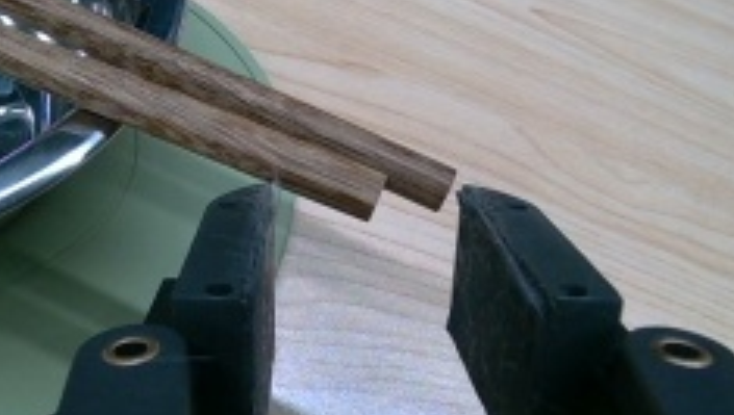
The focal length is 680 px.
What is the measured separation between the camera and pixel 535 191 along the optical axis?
19.3cm

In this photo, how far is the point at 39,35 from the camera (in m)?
0.101

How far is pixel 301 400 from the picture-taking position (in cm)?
13.9

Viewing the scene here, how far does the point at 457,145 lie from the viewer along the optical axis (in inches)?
7.70

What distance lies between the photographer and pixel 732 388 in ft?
0.225

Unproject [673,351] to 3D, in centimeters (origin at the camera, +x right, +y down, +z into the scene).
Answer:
(3.3, 1.6, 7.6)

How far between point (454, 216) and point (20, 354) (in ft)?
0.354

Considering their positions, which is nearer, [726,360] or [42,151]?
[726,360]

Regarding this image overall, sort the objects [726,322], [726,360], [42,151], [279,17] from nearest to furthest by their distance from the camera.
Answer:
[726,360], [42,151], [726,322], [279,17]

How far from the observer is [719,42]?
0.864ft

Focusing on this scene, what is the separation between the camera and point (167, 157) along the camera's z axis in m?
0.161

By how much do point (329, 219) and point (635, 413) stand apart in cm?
10.7

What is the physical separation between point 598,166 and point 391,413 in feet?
0.340

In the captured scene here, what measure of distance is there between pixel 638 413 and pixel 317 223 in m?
0.107

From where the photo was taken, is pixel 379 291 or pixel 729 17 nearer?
pixel 379 291

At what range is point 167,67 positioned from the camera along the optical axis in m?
0.099

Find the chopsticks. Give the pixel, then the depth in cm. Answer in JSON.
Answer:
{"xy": [39, 48], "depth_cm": 9.7}

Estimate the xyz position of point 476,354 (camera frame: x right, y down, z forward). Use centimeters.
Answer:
(1.5, 2.0, 9.5)
